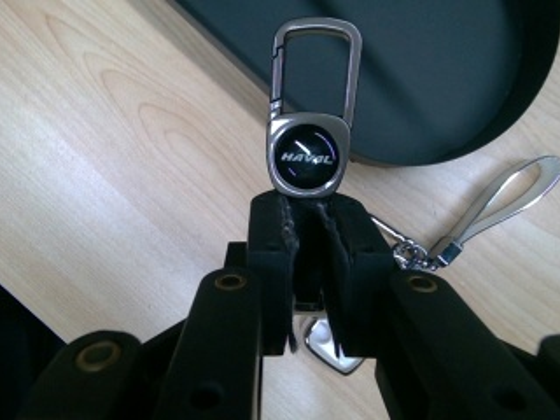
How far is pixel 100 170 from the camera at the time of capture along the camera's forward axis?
22.5 cm

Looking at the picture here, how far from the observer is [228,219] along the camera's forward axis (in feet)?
0.751

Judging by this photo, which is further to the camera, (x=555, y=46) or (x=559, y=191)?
(x=559, y=191)

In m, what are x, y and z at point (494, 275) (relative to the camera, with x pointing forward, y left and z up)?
(0.236, -0.132, -0.040)

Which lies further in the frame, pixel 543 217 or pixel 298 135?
pixel 543 217

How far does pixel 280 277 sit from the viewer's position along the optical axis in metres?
0.078

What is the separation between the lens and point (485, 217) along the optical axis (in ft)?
0.764

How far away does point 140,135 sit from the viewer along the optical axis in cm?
22.5

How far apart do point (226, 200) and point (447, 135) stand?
0.450 feet

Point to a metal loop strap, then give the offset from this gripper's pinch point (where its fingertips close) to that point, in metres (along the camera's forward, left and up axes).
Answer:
(506, 198), offset (0.121, -0.132, 0.013)

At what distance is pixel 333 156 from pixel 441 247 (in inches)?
6.46

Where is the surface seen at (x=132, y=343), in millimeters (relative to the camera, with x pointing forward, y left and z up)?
(60, 23, -21)

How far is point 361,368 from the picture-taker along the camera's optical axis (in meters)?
0.234

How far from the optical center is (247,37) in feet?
0.727

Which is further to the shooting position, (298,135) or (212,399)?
(298,135)

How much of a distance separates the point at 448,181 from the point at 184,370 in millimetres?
217

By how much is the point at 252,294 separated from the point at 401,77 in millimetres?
197

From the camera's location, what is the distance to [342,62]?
8.80 inches

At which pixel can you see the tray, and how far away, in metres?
(462, 132), 0.229 metres

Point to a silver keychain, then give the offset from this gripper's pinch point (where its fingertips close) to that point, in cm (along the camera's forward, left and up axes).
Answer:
[305,149], offset (-2.8, 0.1, 2.0)
